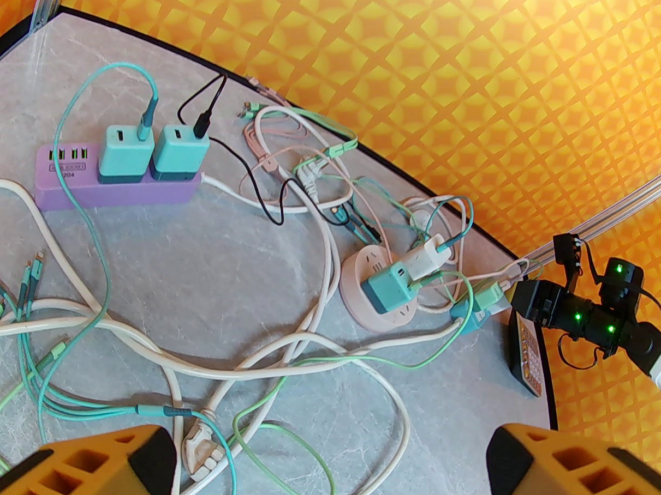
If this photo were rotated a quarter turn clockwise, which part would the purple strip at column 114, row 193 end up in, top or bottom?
top
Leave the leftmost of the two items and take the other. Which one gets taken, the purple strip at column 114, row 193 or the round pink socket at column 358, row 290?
the round pink socket
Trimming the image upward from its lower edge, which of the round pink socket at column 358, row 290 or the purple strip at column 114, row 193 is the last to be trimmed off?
the purple strip
